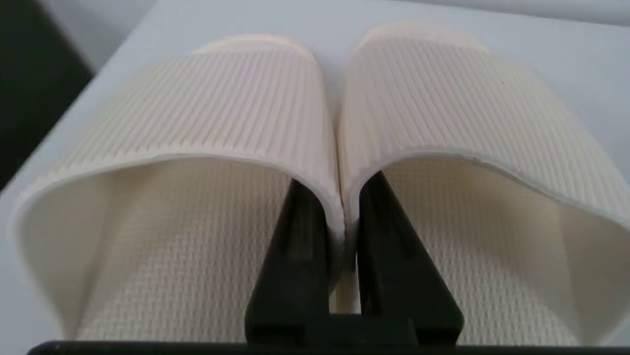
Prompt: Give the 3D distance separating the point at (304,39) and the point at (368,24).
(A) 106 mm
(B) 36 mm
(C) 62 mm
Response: (C)

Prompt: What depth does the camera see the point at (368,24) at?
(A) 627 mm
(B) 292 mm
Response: (B)

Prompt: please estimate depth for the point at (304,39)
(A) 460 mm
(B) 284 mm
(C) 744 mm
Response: (B)

